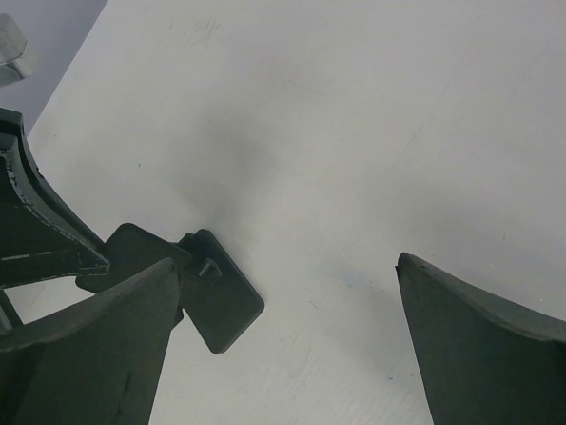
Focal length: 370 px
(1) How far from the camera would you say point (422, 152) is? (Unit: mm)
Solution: 313 millimetres
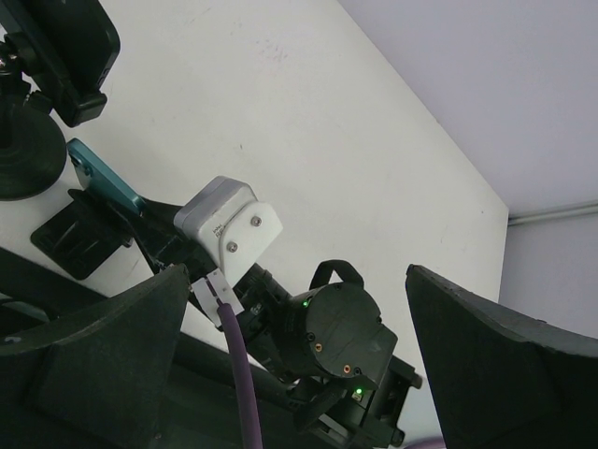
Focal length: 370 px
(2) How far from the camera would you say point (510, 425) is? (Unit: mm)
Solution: 76 millimetres
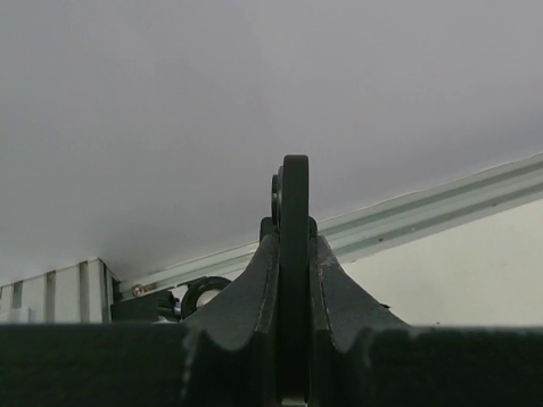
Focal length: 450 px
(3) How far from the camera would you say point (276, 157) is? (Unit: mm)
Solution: 391 millimetres
